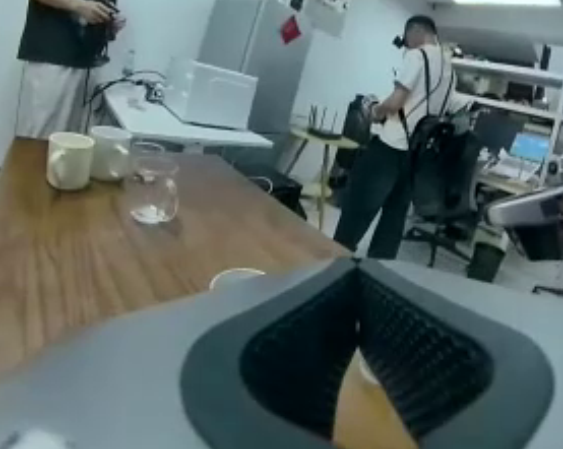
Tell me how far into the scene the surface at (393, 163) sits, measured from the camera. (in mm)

1454 mm

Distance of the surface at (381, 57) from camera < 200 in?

yep

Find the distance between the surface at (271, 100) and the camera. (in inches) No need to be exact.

73 in

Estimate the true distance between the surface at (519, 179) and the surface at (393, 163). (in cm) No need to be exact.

152 cm

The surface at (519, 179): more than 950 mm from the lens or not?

yep

